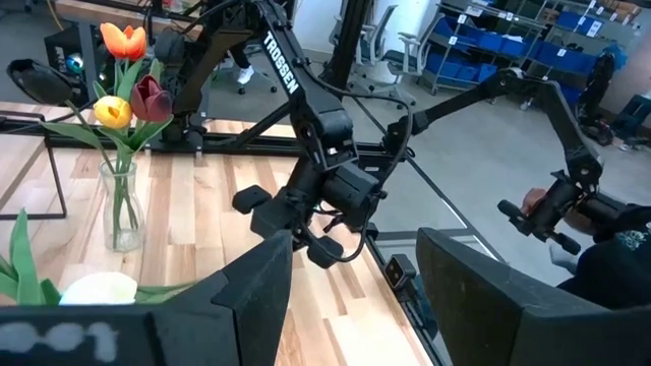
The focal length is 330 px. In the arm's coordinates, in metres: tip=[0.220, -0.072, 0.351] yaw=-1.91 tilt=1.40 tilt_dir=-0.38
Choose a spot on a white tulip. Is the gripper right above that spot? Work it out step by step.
White tulip: pixel (105, 288)
Going straight down, the gripper lands: below the picture
Error right in the picture ≈ -0.127 m
Error up in the picture ≈ 0.063 m
Picture right, in the arm's axes = (cos(yaw), sin(yaw)) = (cos(-1.91), sin(-1.91)) = (-0.333, -0.943)
Picture up, in the arm's axes = (-sin(yaw), cos(yaw)) = (0.943, -0.333)
Move = error right × picture right + error up × picture up = -0.127 × (-0.333, -0.943) + 0.063 × (0.943, -0.333) = (0.102, 0.099) m
Target = tip + move = (0.220, -0.072) + (0.102, 0.099) = (0.322, 0.027) m
Length of the move = √(0.102² + 0.099²) = 0.142 m
Lined up (within 0.02 m)? 0.142 ≥ 0.02, so no
